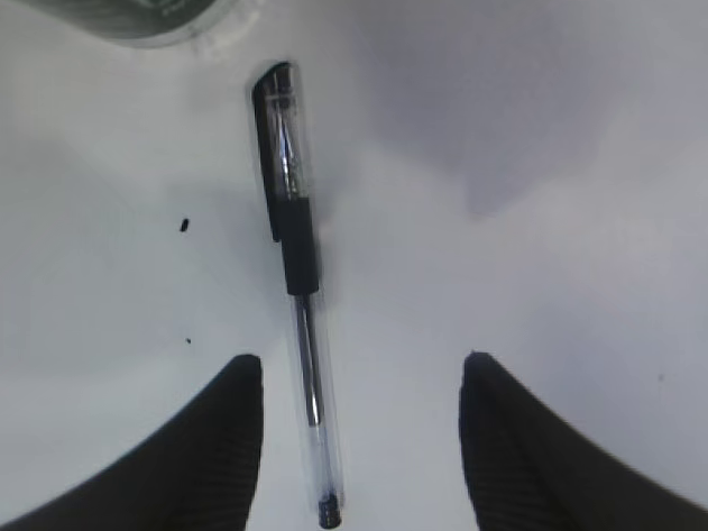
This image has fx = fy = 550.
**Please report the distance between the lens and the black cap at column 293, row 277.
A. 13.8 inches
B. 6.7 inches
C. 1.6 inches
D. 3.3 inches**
B. 6.7 inches

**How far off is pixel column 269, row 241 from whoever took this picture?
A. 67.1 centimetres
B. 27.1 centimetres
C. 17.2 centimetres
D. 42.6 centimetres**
C. 17.2 centimetres

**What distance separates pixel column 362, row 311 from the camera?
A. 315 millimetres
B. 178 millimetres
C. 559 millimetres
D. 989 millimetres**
B. 178 millimetres

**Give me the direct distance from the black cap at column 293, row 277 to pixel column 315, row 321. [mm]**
17 millimetres

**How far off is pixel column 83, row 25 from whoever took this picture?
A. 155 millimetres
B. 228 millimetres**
A. 155 millimetres

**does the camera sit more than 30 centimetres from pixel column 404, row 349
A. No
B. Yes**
A. No

